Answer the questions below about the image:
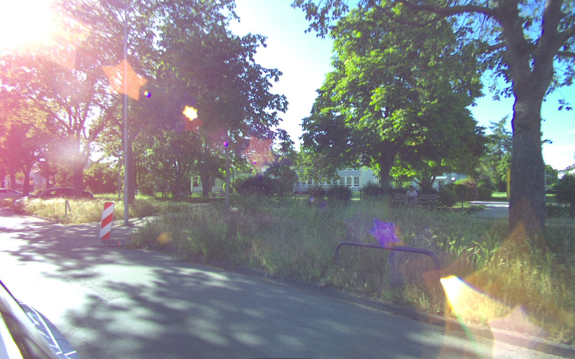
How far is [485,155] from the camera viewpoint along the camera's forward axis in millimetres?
16415

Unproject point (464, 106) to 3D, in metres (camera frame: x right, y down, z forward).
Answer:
(8.25, -3.16, 13.59)

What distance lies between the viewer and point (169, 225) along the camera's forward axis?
8.63m

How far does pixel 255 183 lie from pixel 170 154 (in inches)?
308

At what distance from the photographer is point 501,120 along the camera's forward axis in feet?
191

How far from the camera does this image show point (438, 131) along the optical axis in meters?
12.8

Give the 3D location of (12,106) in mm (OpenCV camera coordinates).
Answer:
(-15940, -4156, 17624)

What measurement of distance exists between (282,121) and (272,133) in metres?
0.75

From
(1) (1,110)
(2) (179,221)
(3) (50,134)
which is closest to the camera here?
(2) (179,221)

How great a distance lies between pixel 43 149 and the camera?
88.1 ft

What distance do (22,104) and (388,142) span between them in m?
21.2

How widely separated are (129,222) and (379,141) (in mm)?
11841

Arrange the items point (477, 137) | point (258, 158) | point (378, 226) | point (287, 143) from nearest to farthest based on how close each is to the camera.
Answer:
point (378, 226) < point (287, 143) < point (477, 137) < point (258, 158)

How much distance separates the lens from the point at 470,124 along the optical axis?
14.8 metres

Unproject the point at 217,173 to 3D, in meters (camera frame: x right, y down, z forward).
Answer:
(-6.25, -0.42, 28.69)

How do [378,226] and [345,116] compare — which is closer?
[378,226]

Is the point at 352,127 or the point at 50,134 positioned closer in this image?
the point at 352,127

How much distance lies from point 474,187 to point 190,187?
57306 mm

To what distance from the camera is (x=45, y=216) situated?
49.4 feet

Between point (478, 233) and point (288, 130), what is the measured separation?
7337mm

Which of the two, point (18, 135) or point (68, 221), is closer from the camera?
point (68, 221)

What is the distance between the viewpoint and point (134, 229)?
33.4 feet

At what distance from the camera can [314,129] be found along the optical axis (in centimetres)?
1535
